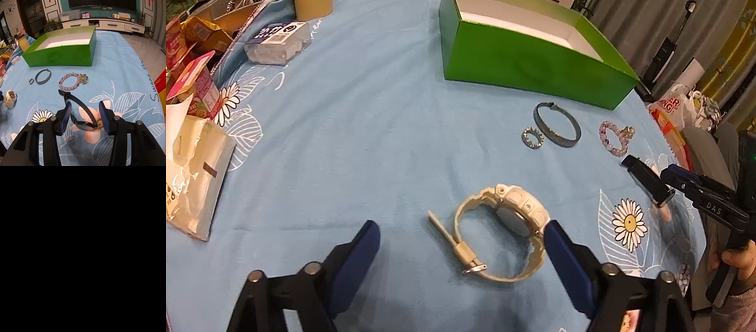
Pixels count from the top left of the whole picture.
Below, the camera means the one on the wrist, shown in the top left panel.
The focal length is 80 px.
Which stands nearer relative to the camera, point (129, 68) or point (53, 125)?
point (53, 125)

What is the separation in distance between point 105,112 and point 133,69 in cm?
18.5

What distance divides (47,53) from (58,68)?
0.061 metres

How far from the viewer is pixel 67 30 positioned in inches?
12.65

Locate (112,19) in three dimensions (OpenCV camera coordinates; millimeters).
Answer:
(637, -1418, 1216)

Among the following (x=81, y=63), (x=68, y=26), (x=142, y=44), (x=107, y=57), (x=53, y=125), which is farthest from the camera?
(x=68, y=26)

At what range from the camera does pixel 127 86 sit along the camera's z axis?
0.171 m

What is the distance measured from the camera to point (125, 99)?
0.501 feet

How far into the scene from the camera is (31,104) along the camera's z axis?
17.7 centimetres

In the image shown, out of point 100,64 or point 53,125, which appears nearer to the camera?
point 53,125

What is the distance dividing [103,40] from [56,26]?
188.4cm

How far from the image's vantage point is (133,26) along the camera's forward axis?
46.96 inches

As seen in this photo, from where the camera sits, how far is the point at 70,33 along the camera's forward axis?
33.0 centimetres

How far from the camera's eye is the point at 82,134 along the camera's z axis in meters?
0.124

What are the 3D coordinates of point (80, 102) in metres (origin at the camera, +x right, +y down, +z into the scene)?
(-0.005, 0.039, 0.154)

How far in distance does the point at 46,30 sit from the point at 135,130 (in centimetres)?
228.0

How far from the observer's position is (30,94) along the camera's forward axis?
195 millimetres
